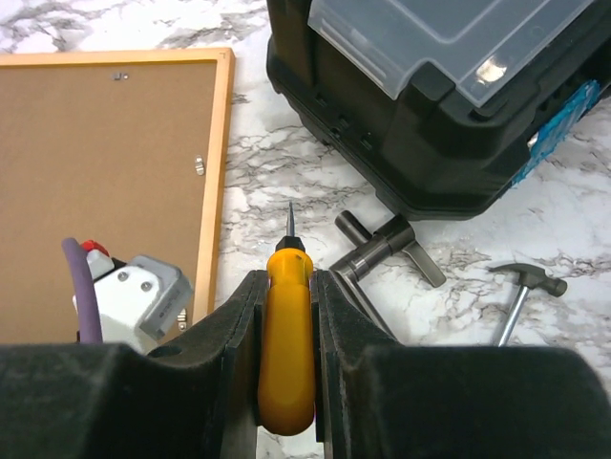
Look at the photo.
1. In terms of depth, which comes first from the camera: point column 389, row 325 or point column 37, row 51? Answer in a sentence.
Of point column 389, row 325 and point column 37, row 51, nearest the camera position is point column 389, row 325.
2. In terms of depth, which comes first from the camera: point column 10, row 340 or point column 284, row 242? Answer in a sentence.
Of point column 10, row 340 and point column 284, row 242, nearest the camera position is point column 284, row 242.
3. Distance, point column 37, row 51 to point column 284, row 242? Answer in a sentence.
The real-world distance between point column 37, row 51 and point column 284, row 242 is approximately 503 mm.
